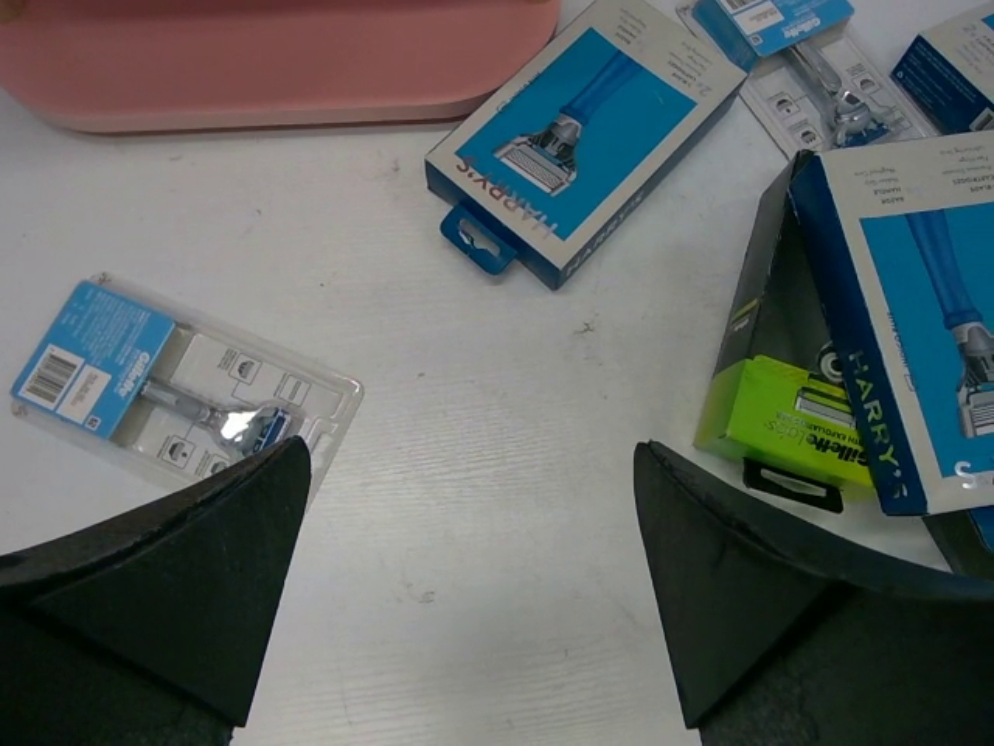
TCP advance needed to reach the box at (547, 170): 0.255 m
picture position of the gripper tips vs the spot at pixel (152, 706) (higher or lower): higher
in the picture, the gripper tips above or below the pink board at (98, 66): below
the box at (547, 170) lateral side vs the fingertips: right
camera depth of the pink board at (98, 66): 0.400 m
